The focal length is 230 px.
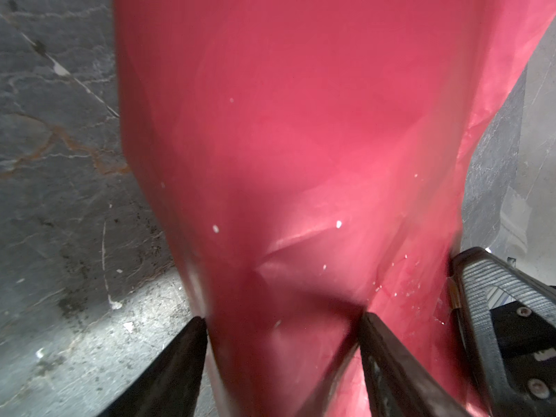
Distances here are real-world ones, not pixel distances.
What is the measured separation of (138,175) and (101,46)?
0.050 m

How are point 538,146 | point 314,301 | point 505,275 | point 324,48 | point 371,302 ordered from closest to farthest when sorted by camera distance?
point 324,48 → point 314,301 → point 371,302 → point 505,275 → point 538,146

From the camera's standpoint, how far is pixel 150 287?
0.118 meters

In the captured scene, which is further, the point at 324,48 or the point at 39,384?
the point at 39,384

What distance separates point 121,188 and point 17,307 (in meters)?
0.055

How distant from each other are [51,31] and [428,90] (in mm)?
132

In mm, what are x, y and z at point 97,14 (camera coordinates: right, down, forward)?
(-73, -73, 92)

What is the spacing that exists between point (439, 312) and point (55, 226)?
0.602ft

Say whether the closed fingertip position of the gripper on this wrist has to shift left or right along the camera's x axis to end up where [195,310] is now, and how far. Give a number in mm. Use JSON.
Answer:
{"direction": "left", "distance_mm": 46}

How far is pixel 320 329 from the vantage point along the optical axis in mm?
76

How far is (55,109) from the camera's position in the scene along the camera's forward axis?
0.091 meters

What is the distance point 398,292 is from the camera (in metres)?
0.104

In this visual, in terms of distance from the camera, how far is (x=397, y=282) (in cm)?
10.1

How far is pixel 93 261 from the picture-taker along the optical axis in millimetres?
105

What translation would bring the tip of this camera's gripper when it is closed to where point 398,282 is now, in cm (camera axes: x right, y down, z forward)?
(5.1, -1.7, 0.5)

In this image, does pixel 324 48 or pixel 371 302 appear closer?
pixel 324 48

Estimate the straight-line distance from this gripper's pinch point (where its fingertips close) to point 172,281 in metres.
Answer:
0.063

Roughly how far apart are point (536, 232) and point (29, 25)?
0.761 metres

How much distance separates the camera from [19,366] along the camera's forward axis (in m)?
0.098

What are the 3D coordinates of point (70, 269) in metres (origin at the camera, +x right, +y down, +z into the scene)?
(-0.087, 0.024, 0.101)

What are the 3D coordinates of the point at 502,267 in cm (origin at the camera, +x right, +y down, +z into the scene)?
(11.1, 2.7, 11.3)

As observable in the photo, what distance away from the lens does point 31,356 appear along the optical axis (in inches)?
3.89

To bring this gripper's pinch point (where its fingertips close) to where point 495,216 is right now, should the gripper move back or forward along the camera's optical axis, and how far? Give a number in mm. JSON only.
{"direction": "forward", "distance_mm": 310}

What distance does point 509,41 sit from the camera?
0.252 feet

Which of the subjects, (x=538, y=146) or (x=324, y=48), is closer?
(x=324, y=48)

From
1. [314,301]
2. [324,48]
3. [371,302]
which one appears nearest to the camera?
[324,48]

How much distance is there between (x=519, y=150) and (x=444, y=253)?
54.6 centimetres
